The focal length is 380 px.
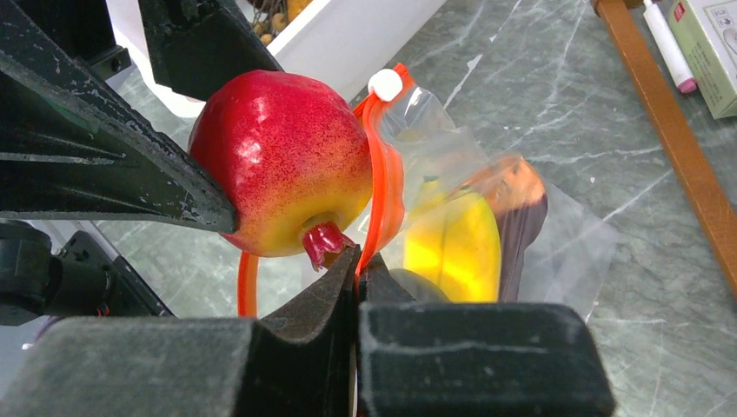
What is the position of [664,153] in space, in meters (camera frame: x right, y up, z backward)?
(0.250, 0.046, -0.323)

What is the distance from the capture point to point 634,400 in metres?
0.27

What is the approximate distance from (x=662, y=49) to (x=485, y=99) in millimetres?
155

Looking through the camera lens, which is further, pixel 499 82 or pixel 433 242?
pixel 499 82

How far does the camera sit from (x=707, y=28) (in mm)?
295

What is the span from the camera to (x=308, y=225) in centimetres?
13.8

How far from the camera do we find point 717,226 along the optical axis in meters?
0.27

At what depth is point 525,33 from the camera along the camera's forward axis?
408 millimetres

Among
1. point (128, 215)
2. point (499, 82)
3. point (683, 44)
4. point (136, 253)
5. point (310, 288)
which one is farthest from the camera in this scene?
point (136, 253)

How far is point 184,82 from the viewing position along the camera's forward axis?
178 millimetres

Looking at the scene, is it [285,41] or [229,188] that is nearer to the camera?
[229,188]

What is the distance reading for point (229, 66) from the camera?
169 millimetres

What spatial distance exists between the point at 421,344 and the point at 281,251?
12.0cm

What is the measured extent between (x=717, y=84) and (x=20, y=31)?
0.41 meters

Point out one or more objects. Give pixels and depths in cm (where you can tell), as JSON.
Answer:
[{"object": "zip-top bag", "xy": [488, 217], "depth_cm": 22.7}, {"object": "dark red-brown slab", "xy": [521, 217]}]

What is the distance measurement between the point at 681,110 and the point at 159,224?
0.57m

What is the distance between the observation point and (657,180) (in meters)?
0.32

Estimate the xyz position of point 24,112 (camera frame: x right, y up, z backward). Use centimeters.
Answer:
(-9.9, 2.7, -10.5)
